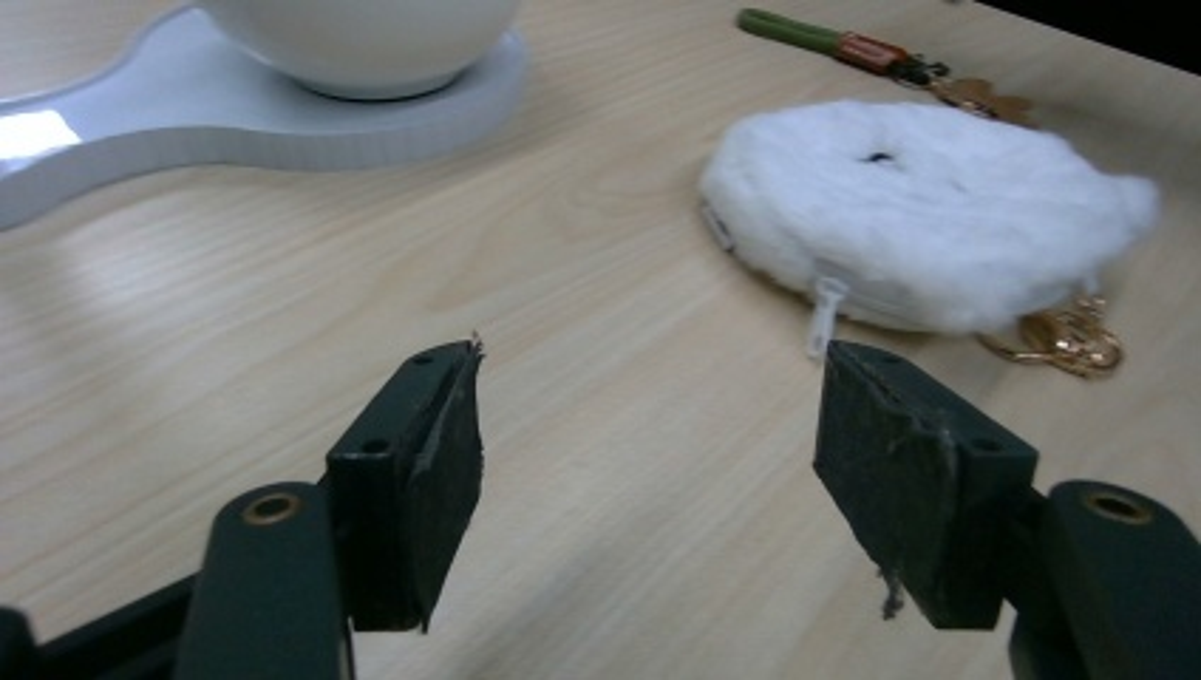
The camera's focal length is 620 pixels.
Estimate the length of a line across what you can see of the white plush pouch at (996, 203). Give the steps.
Actual span ≈ 15.4 cm
Edges: (722, 243), (1151, 182)
Span in pixels = √((1151 - 722)² + (243 - 182)²) = 433 px
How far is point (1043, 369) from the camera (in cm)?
19.7
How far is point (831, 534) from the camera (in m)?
0.149
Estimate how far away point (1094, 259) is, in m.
0.192
